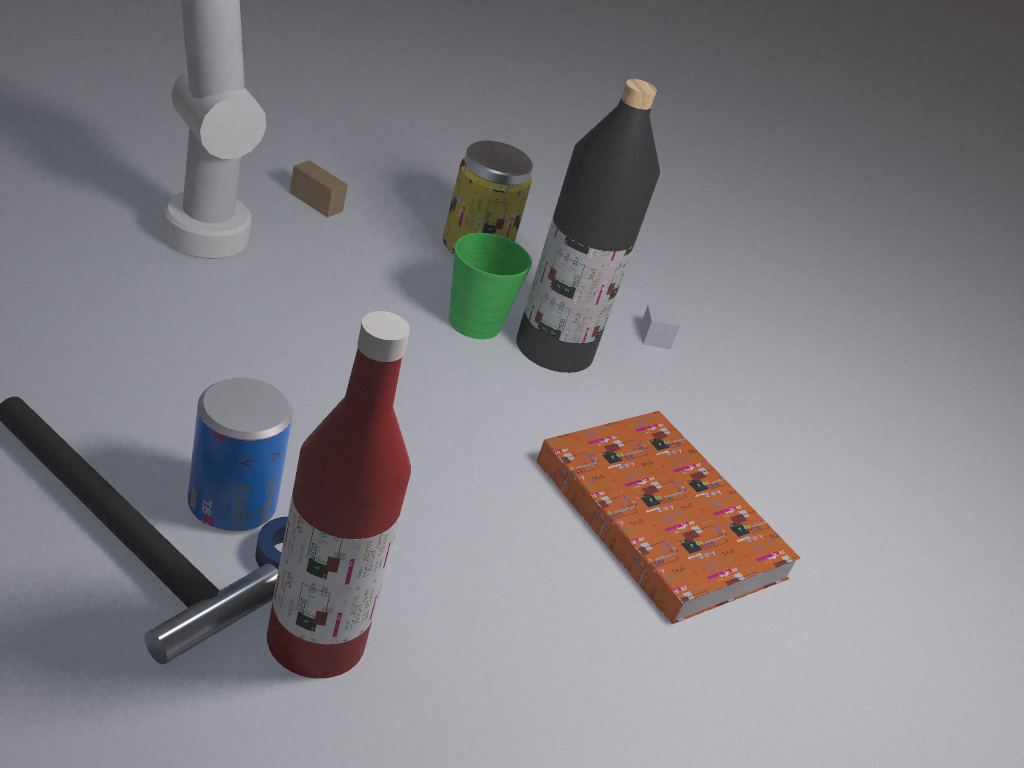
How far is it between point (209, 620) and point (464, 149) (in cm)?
90.7

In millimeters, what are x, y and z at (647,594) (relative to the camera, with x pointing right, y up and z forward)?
(118, -184, 1038)

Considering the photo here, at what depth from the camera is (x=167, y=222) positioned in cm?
126.1

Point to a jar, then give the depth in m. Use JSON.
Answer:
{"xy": [489, 192], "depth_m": 1.330}

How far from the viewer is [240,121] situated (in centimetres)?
119.1

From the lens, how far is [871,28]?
2516mm

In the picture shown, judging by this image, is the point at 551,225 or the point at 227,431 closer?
the point at 227,431

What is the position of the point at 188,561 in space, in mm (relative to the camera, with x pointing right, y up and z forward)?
(-248, -136, 914)

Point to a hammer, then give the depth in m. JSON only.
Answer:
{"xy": [144, 543], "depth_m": 0.917}

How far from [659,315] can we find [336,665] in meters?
0.62

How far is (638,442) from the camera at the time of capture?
115.8cm

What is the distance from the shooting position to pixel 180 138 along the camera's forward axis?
4.782ft

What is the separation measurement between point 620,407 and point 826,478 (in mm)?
225

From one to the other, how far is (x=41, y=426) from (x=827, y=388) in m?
0.85

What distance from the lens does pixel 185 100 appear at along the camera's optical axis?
1194 mm

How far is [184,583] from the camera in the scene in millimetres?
897

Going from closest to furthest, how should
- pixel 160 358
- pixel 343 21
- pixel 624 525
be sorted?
1. pixel 624 525
2. pixel 160 358
3. pixel 343 21

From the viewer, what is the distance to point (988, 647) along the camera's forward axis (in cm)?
109.3
